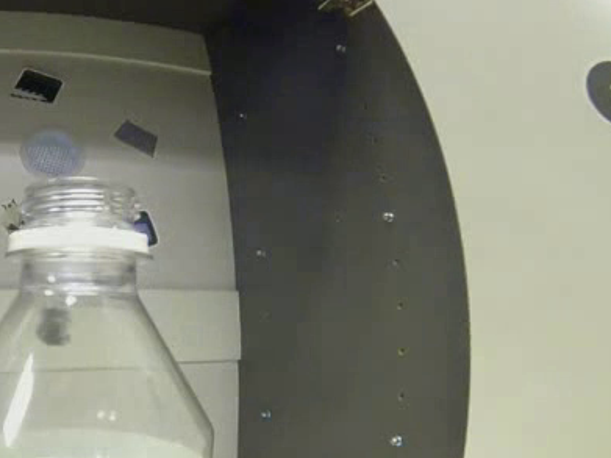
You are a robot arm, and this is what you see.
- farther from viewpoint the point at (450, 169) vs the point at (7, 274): The point at (7, 274)
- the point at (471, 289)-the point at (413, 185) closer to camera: The point at (471, 289)
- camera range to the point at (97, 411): 8 centimetres
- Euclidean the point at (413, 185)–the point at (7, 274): 34 centimetres
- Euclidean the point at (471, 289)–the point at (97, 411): 23 centimetres
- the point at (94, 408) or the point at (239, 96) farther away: The point at (239, 96)
